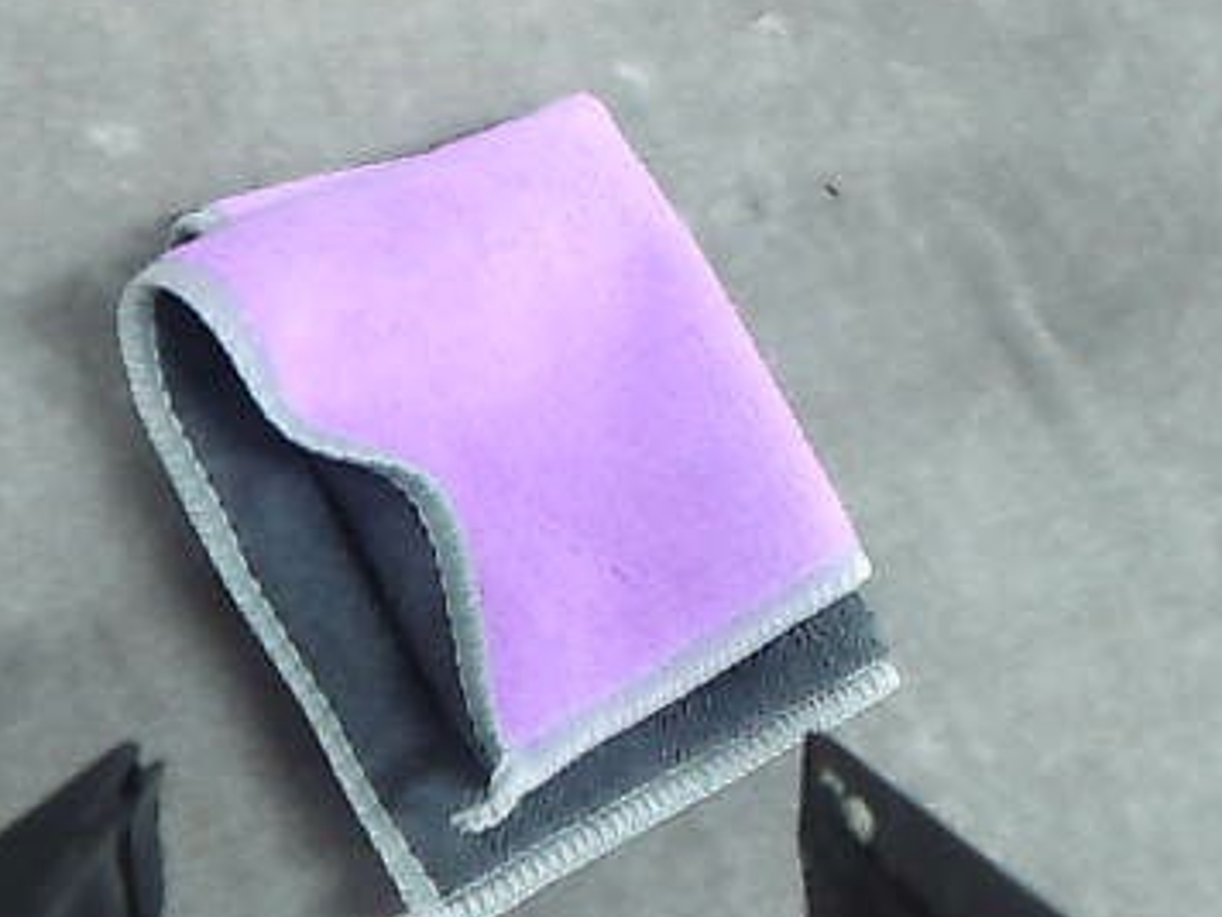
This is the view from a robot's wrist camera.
(1) Measure the width of the cloth from the image.
Solution: 0.114m.
(2) How far does the camera sit from the cloth?
Solution: 0.281m.
